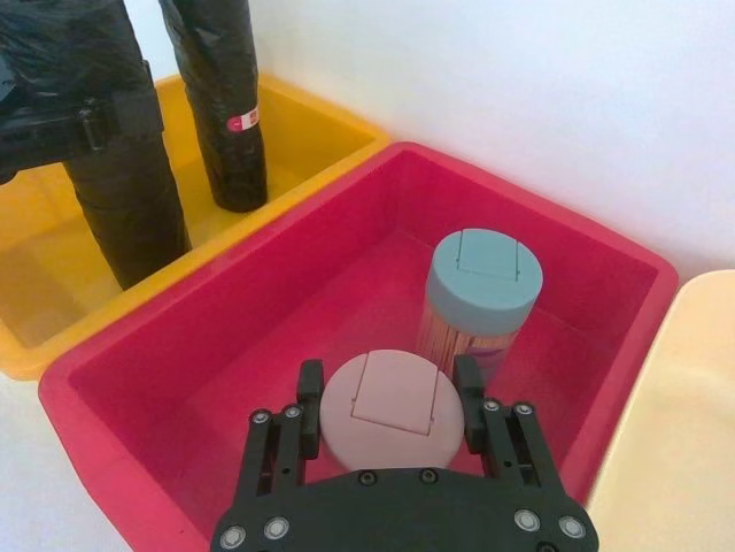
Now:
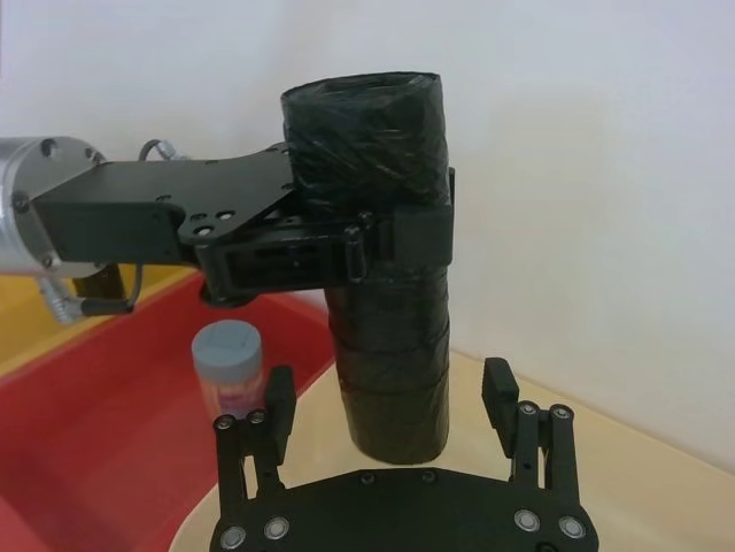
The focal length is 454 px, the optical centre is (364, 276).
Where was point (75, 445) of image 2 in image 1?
[240, 399]
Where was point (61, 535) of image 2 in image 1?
hidden
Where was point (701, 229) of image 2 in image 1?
out of view
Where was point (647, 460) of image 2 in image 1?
out of view
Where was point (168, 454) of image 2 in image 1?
hidden
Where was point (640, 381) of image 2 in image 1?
out of view
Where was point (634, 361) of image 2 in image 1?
out of view
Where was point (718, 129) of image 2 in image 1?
out of view
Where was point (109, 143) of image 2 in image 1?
out of view
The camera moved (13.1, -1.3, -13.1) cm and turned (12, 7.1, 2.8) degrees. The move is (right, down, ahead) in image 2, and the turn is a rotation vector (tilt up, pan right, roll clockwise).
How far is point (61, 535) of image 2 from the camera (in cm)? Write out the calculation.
In image 1: hidden, so can't triangulate
Estimated depth ≈ 29.3 cm
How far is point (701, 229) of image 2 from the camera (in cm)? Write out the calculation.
In image 1: out of view, so can't triangulate
Estimated depth ≈ 24.1 cm
